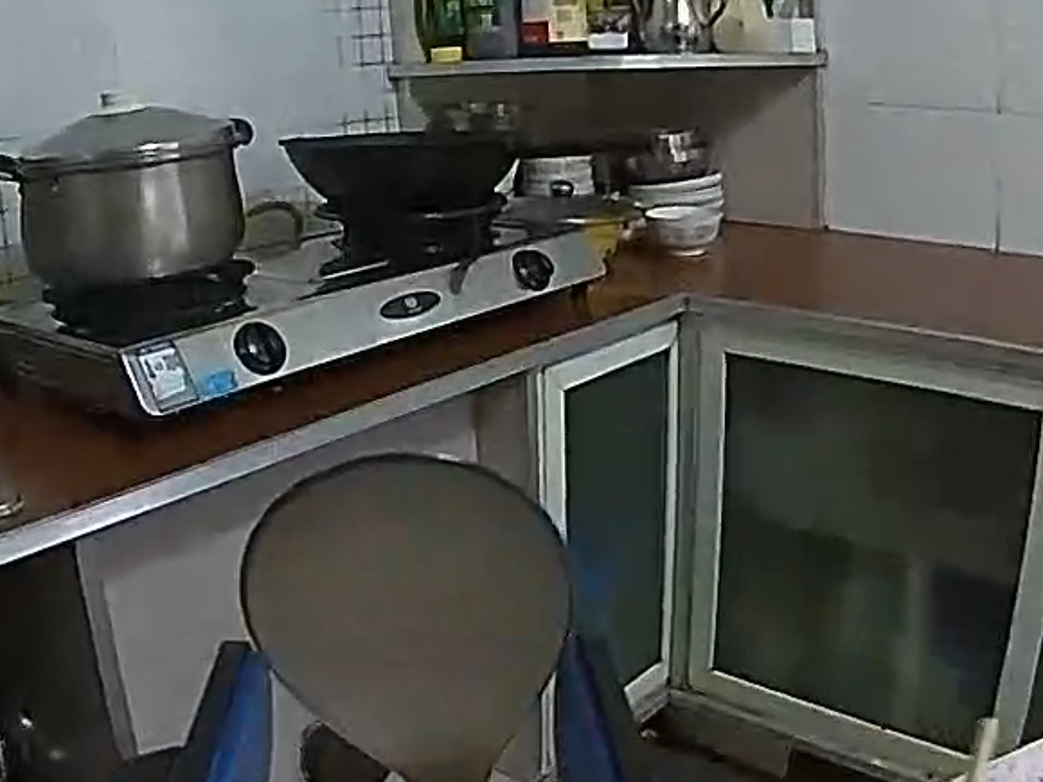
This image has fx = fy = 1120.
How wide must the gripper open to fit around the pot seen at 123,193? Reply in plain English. Somewhere near 9.0 inches.
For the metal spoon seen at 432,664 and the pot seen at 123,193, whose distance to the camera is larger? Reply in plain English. The more distant is the pot.
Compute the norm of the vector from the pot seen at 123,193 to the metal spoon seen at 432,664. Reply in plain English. Approximately 40.5 inches.
